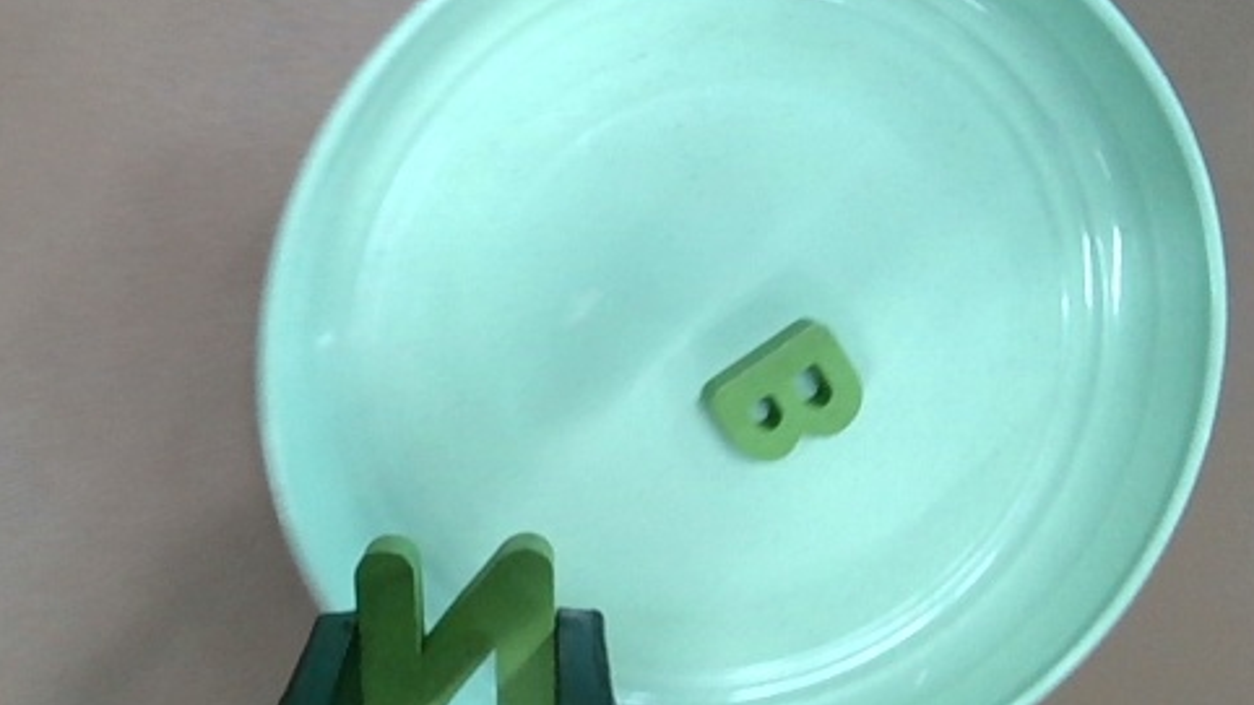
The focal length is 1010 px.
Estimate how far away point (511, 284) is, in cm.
21.6
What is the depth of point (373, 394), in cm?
21.5
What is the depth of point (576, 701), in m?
0.130
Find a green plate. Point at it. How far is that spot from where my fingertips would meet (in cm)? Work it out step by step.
Where the fingertips would meet: pixel (457, 664), depth: about 16.4 cm
Green plate: pixel (734, 100), depth: about 21.3 cm
Forward = object depth - fingertip depth = 21.3 - 16.4 = 4.9 cm
Right of the fingertips: about 5.6 cm
Down from the fingertips: about -10.2 cm
Straight-line distance = sqrt(forward^2 + right^2 + down^2) = sqrt(4.9^2 + 5.6^2 + (-10.2)^2) = 12.6 cm
